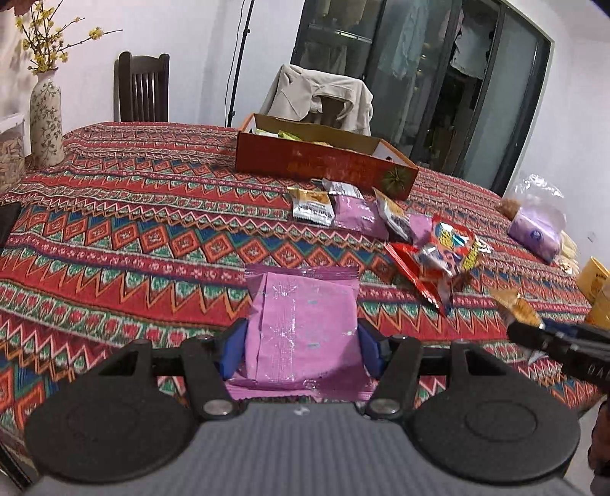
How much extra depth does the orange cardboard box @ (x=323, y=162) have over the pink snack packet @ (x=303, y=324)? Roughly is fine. 32 centimetres
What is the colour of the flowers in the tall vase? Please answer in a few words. Yellow
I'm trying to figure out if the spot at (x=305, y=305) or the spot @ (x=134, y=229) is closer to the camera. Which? the spot at (x=305, y=305)
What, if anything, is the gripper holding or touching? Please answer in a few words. A pink-purple plastic packet
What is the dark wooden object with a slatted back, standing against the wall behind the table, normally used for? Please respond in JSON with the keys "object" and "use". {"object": "chair", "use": "sitting on"}
